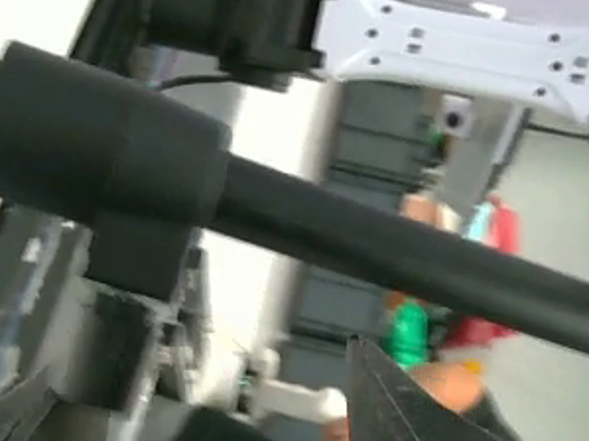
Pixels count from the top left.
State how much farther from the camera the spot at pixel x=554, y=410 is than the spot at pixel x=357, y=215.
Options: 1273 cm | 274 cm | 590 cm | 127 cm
274 cm
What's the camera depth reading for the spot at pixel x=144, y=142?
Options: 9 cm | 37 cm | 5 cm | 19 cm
9 cm
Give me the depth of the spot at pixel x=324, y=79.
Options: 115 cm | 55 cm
55 cm
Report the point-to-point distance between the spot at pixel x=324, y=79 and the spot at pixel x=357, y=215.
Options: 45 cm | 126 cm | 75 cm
45 cm
